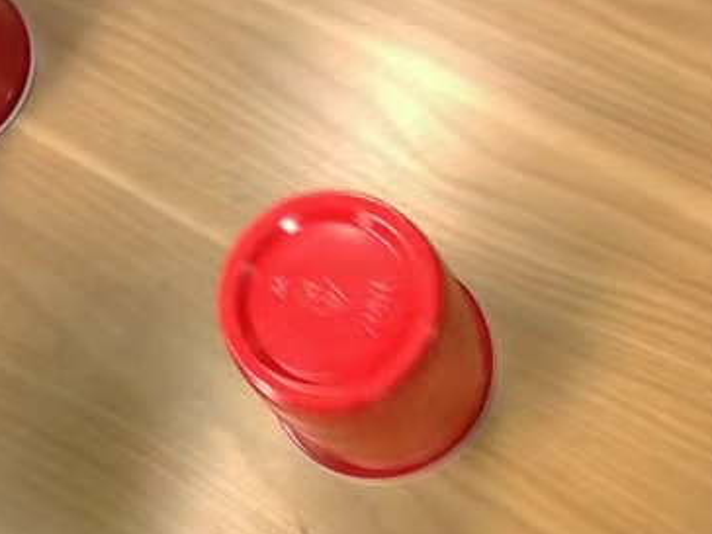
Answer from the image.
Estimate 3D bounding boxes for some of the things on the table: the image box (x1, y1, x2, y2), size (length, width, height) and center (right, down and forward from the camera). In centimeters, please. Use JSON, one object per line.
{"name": "red plastic cup", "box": [219, 192, 493, 479], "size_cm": [7.5, 7.3, 11.3], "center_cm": [1.1, 3.0, 26.0]}

